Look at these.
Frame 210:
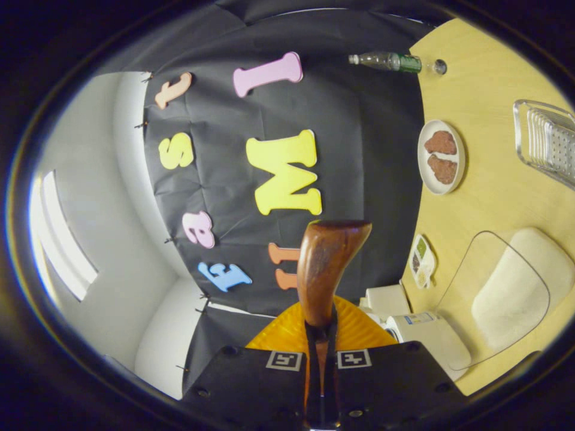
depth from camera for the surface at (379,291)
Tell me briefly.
It's about 61.4 cm away.

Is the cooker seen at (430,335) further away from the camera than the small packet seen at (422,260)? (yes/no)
No

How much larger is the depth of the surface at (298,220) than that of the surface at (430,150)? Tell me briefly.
About 41.0 cm.

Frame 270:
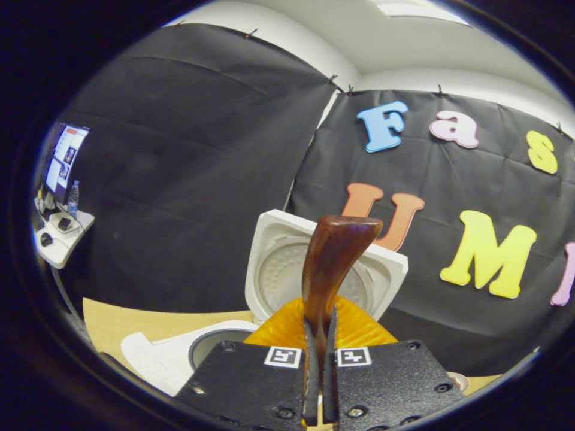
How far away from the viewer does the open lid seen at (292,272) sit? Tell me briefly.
The depth is 24.7 cm.

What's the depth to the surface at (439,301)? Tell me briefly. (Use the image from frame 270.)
Maybe 40.4 cm.

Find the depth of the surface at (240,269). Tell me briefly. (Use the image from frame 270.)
79.8 cm from the camera.

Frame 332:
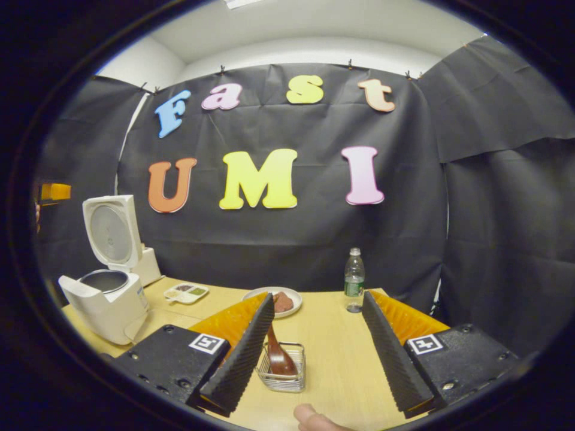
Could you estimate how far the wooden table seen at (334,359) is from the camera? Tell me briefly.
Close to 28.1 cm.

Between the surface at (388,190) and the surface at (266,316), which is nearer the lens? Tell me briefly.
The surface at (266,316), by the look of it.

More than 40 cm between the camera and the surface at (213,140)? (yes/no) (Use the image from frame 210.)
Yes

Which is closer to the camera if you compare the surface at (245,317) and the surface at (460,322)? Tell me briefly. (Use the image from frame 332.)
The surface at (245,317), I think.

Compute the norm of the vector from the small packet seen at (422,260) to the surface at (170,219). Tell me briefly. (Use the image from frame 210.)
approx 123.5 cm

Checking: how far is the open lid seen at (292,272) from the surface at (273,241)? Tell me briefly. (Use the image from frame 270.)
That's roughly 5.5 cm.

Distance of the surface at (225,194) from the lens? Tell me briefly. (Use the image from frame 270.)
Roughly 71.2 cm.

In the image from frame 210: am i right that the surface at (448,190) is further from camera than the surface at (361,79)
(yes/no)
No

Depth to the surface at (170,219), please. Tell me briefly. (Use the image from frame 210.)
97.7 cm from the camera.

